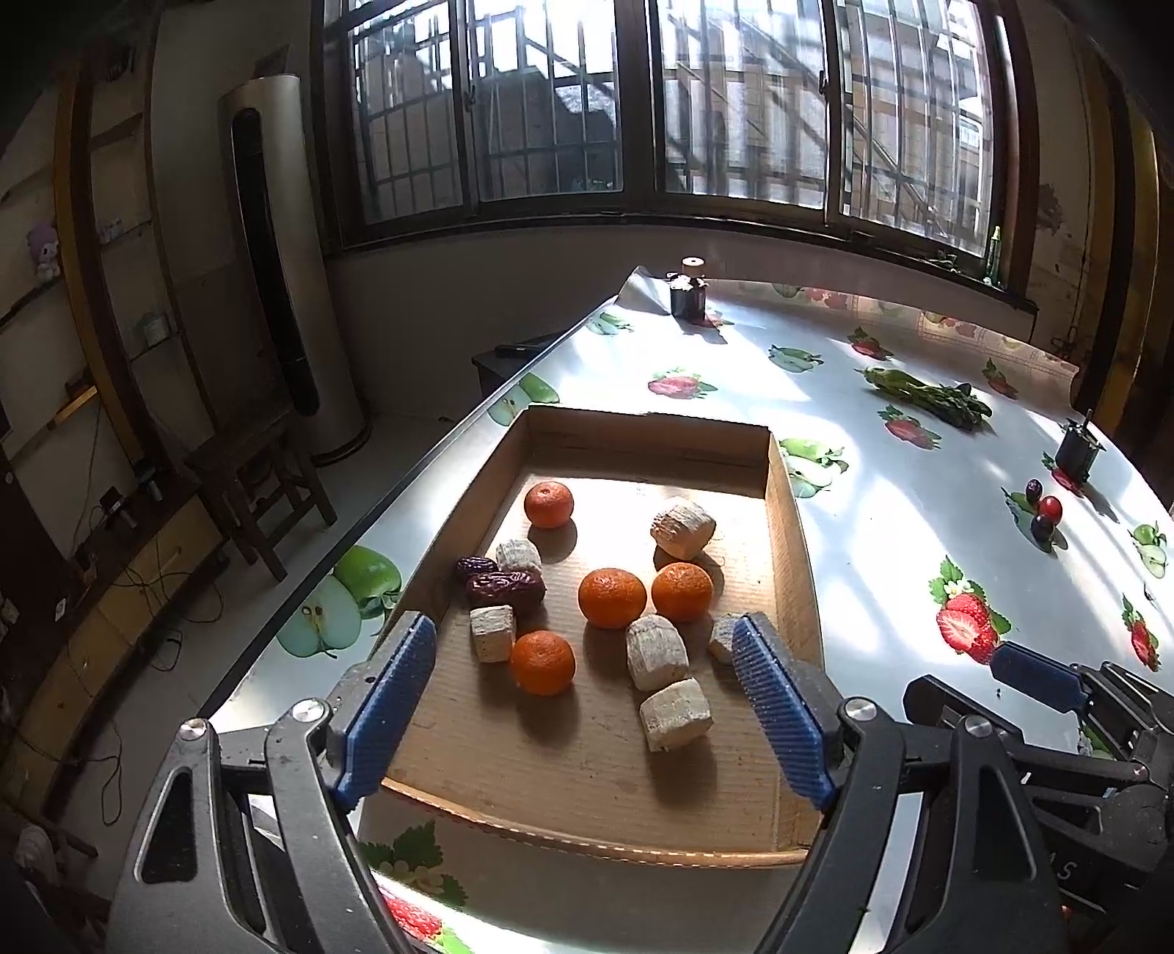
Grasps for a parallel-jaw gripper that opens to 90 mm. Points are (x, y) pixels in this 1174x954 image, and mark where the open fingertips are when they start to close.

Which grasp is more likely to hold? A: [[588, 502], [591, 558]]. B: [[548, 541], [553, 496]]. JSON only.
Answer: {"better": "B", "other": "slips"}

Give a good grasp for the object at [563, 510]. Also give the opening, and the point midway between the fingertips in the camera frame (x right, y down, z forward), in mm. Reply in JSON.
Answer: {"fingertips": [[508, 509], [589, 536]], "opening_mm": 64, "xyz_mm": [-26, 19, 299]}

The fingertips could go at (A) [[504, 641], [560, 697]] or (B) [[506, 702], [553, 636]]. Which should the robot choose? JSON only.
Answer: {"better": "B", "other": "finger_hits_object"}

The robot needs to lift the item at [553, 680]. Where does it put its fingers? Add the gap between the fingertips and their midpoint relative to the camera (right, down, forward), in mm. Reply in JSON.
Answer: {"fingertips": [[490, 696], [550, 627]], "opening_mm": 51, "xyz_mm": [-33, 85, 218]}

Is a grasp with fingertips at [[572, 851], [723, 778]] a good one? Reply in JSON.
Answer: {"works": false, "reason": "misses"}

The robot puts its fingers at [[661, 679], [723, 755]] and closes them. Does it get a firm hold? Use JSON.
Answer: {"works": true}

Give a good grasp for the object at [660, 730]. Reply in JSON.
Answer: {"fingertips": [[652, 688], [692, 767]]}

